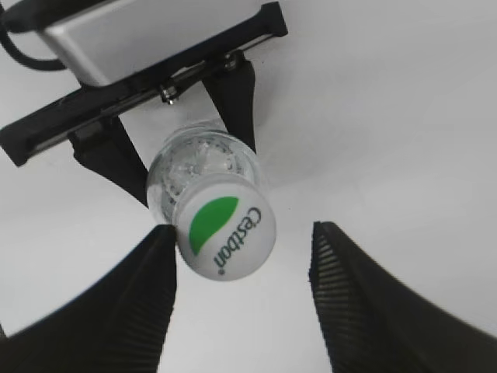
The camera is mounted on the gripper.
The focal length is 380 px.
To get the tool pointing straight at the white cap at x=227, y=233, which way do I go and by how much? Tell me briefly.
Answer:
Just 0.6 cm left and 1.0 cm up.
